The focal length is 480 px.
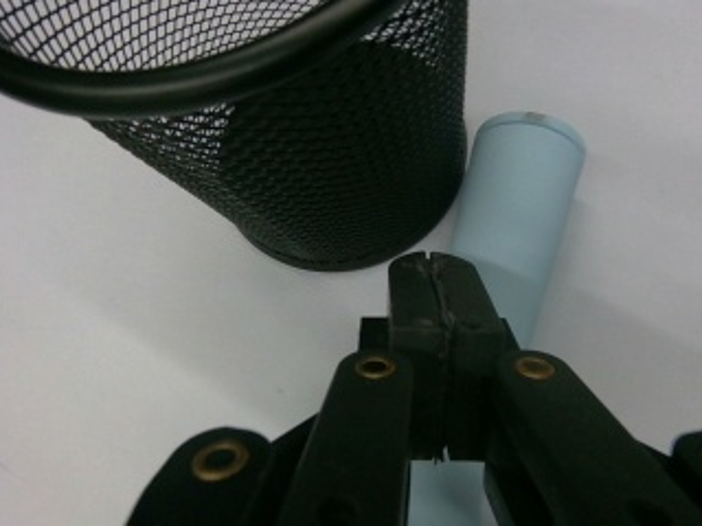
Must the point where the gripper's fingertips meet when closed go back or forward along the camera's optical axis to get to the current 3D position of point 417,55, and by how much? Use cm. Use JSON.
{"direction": "back", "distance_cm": 3.4}

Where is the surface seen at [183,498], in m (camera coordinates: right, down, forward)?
(-0.015, 0.021, 0.043)

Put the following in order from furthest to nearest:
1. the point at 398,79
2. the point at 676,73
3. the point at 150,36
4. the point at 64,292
the point at 64,292 > the point at 676,73 > the point at 150,36 > the point at 398,79

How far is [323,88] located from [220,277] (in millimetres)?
100

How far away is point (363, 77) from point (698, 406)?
0.395 ft

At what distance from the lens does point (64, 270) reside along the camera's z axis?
0.560 feet

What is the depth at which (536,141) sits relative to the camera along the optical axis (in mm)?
118

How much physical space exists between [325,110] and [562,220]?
0.257 feet

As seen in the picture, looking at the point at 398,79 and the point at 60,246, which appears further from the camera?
the point at 60,246

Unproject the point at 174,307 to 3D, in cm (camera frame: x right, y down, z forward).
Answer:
(-5.7, 1.5, 15.8)

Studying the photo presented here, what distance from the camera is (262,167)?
84 millimetres

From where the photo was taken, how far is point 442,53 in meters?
0.084

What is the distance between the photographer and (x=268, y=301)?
0.499 ft

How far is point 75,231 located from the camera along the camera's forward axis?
0.573 feet

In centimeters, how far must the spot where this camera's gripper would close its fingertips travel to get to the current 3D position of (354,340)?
3.8

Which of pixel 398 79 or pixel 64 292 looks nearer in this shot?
pixel 398 79

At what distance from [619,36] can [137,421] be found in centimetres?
19.9

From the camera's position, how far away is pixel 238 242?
0.160 m

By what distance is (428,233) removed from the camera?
146mm

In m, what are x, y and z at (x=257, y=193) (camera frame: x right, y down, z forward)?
(-0.018, -0.014, 0.095)

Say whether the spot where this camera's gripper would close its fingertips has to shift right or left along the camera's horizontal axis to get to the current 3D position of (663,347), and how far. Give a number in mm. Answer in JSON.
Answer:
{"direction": "right", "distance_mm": 68}

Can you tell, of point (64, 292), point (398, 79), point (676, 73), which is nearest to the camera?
point (398, 79)

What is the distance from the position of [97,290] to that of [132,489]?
65 millimetres

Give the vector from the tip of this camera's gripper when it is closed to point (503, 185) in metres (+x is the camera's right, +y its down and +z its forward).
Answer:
(0.022, -0.028, 0.008)

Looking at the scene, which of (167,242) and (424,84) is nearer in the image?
(424,84)

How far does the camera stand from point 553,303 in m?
0.133
